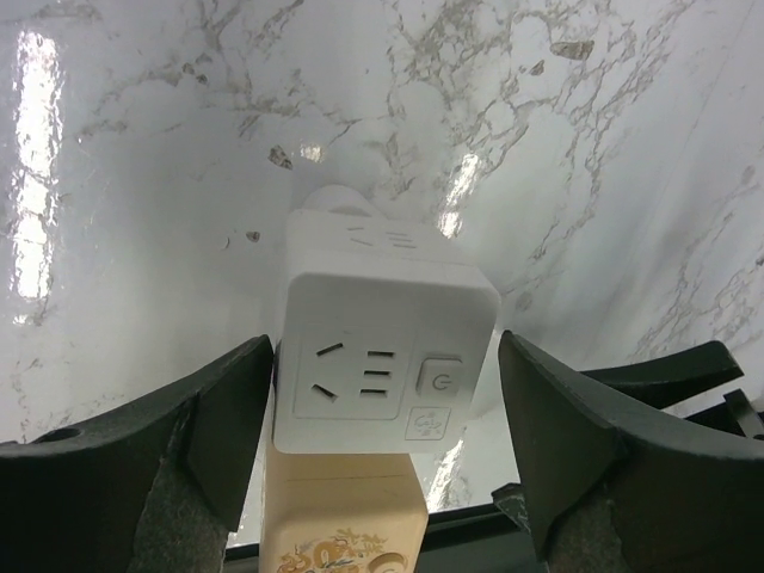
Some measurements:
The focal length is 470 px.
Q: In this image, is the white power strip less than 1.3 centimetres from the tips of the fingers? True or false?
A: false
